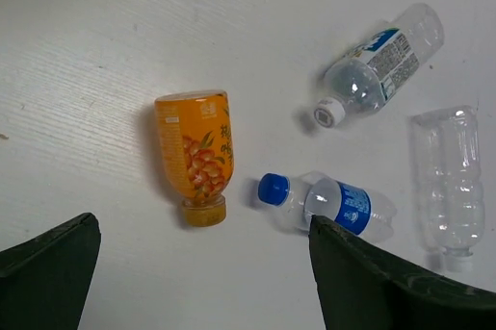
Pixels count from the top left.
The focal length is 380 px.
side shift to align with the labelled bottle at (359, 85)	Right 15.2 cm
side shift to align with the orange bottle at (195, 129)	Left 1.3 cm
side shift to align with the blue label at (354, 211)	Right 14.4 cm
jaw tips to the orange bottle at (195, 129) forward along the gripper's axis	14.4 cm
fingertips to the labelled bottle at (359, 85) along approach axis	24.4 cm
